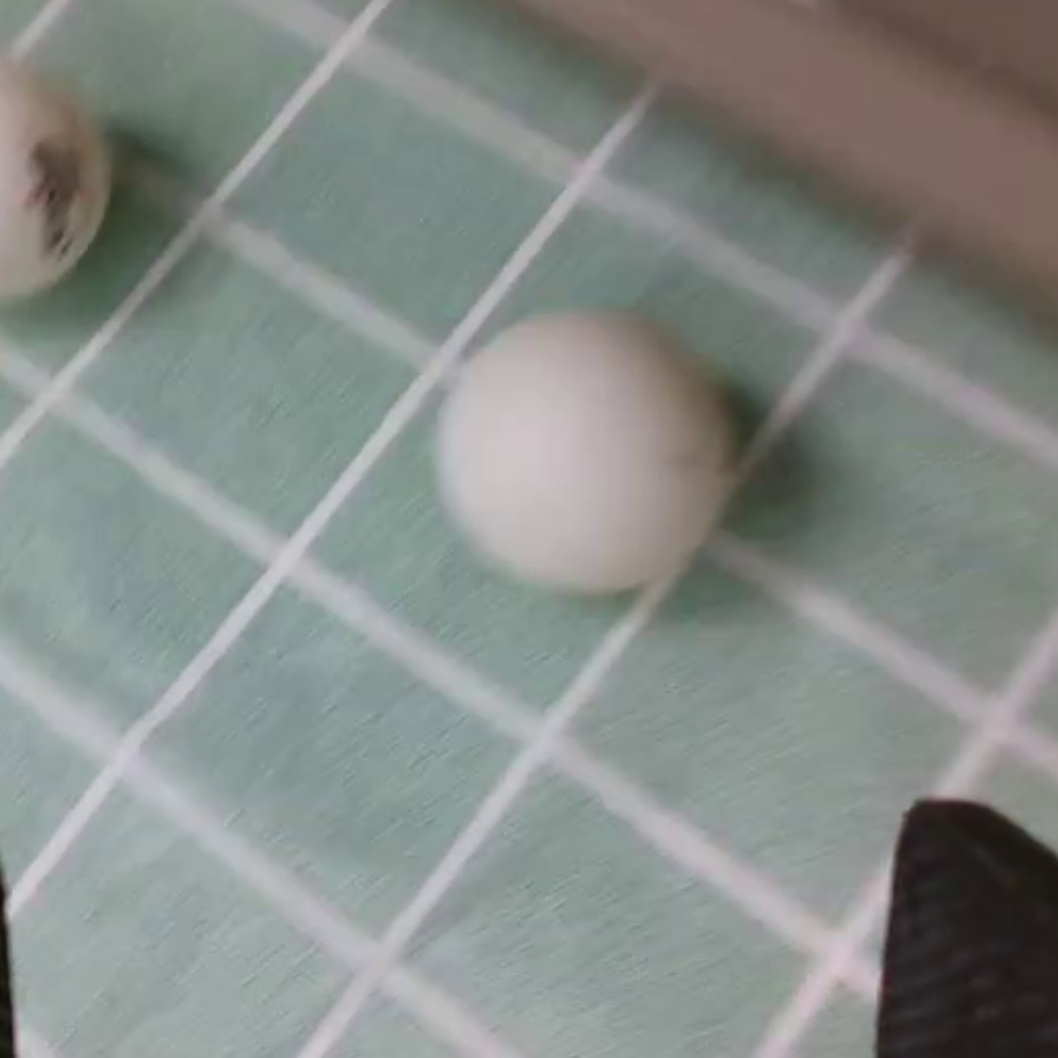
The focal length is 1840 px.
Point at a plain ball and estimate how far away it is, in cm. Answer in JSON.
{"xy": [588, 437], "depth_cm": 25.4}
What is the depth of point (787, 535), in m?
0.268
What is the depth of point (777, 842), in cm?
25.3
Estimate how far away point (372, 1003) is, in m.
0.253
